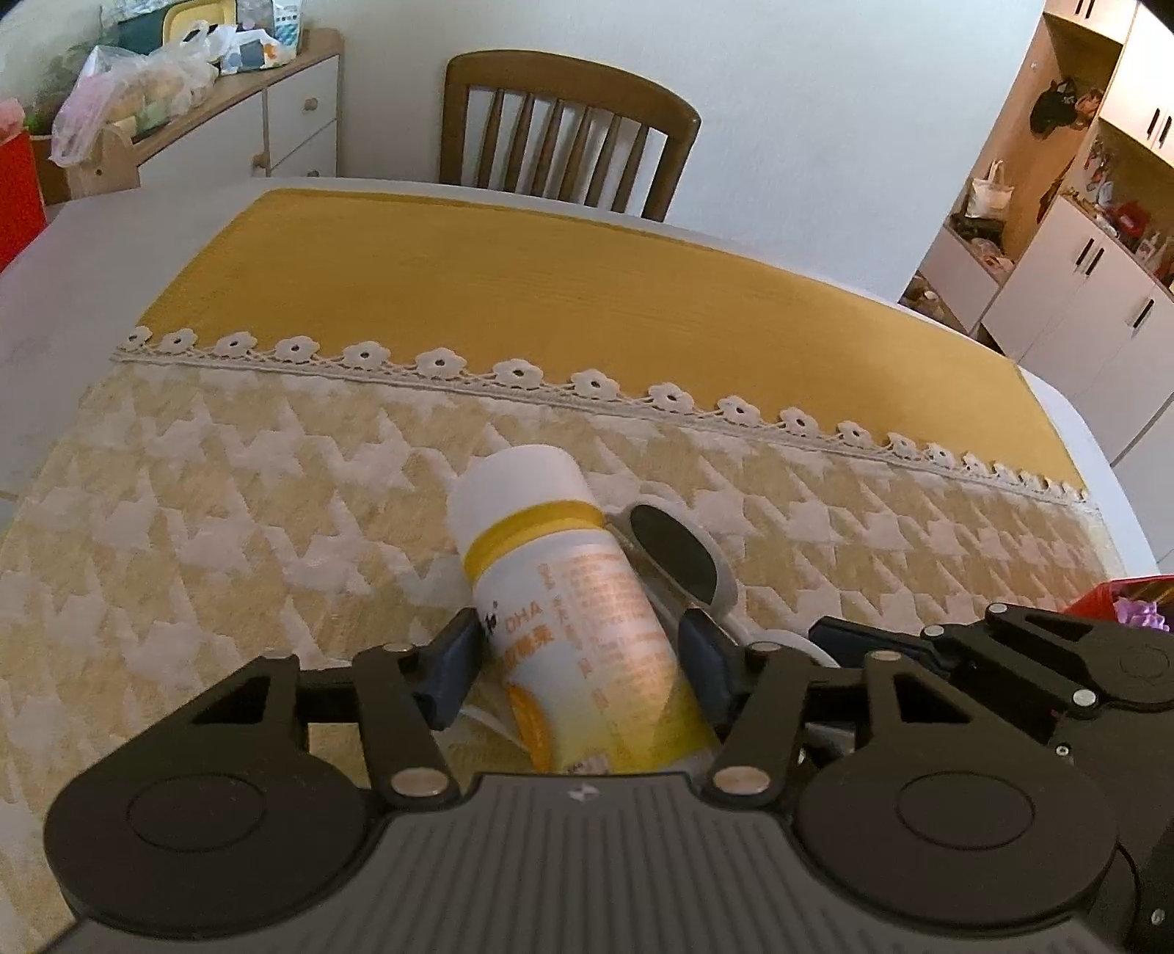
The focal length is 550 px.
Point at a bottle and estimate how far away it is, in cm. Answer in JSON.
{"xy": [580, 624], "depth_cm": 11.8}
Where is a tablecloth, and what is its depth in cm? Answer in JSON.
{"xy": [221, 529], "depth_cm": 16.3}
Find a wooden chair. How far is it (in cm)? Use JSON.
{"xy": [577, 77], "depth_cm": 69.7}
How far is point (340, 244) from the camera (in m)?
0.276
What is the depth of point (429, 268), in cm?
27.3
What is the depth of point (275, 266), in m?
0.254
